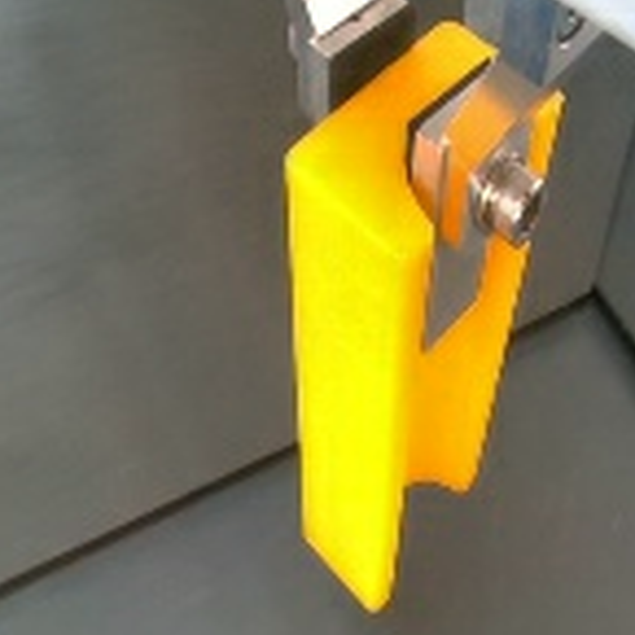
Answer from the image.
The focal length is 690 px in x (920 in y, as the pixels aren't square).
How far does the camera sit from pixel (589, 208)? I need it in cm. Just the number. 30.9
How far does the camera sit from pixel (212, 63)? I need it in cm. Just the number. 26.4
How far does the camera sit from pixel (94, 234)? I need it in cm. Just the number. 25.5
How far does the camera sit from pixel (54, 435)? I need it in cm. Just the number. 25.4
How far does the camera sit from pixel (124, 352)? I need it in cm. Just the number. 26.0
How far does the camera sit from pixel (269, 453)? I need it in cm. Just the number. 27.6
